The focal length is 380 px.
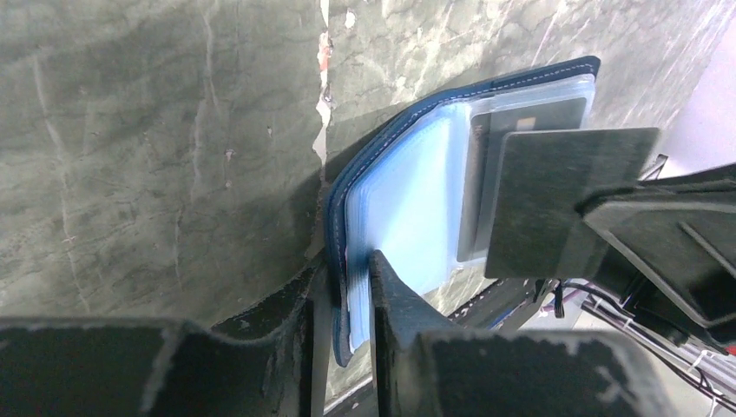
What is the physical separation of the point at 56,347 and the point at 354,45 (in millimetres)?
105

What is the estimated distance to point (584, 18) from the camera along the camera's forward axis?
203 mm

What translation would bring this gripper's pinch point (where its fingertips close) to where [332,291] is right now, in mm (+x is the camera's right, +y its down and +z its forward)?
(-7, 13, -6)

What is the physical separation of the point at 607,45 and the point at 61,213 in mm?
292

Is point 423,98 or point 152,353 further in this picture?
point 423,98

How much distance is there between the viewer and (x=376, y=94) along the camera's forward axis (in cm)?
12.9

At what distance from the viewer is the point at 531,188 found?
163mm

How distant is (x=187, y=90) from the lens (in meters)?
0.089

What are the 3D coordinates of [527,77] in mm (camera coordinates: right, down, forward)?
(67, -56, 156)

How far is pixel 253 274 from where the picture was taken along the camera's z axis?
5.16 inches

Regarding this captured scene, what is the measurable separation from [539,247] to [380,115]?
0.334 feet

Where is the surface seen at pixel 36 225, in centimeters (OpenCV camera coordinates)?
(-7.3, 0.3, 8.2)

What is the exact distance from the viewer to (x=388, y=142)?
13.8cm

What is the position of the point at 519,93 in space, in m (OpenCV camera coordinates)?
(0.063, -0.049, 0.155)

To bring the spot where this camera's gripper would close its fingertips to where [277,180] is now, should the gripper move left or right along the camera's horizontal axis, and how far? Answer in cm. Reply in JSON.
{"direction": "left", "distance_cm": 2.2}

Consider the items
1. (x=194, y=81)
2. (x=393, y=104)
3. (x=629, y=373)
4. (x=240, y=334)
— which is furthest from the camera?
(x=393, y=104)

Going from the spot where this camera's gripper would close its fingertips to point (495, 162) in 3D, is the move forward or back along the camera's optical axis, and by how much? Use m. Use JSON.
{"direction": "forward", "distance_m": 0.019}

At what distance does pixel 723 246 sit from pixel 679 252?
0.048 feet

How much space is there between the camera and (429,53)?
0.137 m

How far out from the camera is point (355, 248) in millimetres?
140

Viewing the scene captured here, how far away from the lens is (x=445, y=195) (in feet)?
0.563

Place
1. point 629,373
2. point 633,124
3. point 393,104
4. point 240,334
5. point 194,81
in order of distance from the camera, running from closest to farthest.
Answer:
point 629,373 → point 240,334 → point 194,81 → point 393,104 → point 633,124

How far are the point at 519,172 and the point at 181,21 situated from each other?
0.443 feet

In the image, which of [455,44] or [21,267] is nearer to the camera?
[21,267]

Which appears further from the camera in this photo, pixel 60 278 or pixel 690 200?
pixel 690 200

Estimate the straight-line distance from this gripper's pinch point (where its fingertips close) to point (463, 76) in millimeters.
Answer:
88
